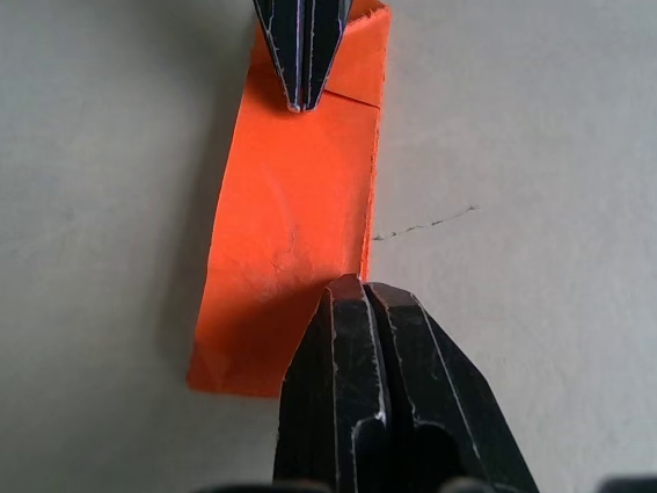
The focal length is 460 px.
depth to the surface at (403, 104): 0.128 m
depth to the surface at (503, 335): 0.109 m
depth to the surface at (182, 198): 0.112 m
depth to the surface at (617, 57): 0.144 m
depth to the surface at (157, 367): 0.099 m
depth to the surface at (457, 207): 0.119 m
